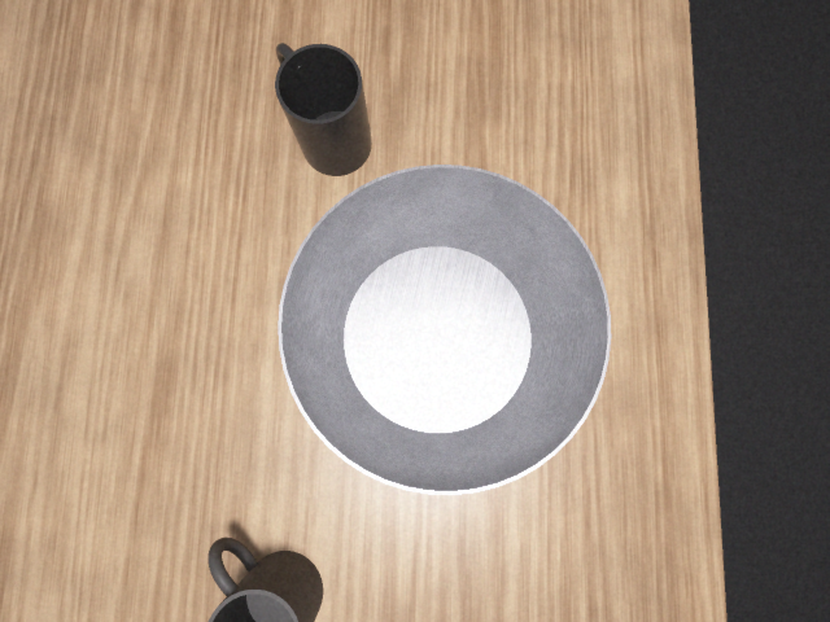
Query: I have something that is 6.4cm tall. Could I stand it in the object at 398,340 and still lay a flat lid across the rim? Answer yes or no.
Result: yes
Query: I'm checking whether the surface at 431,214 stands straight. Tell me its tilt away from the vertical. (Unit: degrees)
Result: 18 degrees
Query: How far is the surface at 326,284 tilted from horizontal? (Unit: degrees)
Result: 72 degrees
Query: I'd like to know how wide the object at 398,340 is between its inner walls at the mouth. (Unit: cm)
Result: 23.5cm
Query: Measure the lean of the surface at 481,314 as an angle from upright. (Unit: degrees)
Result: 90 degrees
